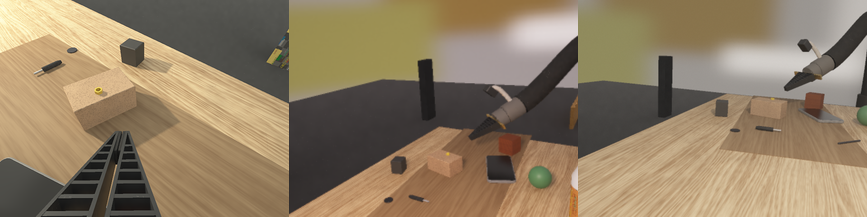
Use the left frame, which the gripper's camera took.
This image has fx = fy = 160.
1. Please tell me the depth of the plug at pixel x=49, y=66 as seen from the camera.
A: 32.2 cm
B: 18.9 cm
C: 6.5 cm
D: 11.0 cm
A: 32.2 cm
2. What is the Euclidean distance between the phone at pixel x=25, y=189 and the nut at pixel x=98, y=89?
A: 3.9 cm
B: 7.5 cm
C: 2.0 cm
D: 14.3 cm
D: 14.3 cm
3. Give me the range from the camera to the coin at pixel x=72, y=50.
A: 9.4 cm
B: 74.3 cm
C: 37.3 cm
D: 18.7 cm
C: 37.3 cm
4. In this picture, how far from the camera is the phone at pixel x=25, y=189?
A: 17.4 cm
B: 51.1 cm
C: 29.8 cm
A: 17.4 cm
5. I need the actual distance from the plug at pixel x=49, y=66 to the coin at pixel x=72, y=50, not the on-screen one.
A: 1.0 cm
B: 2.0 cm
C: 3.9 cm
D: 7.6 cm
D: 7.6 cm
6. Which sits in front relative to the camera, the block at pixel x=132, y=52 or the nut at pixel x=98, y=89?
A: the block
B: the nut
B: the nut
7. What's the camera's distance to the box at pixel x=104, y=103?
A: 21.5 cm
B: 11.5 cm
A: 21.5 cm
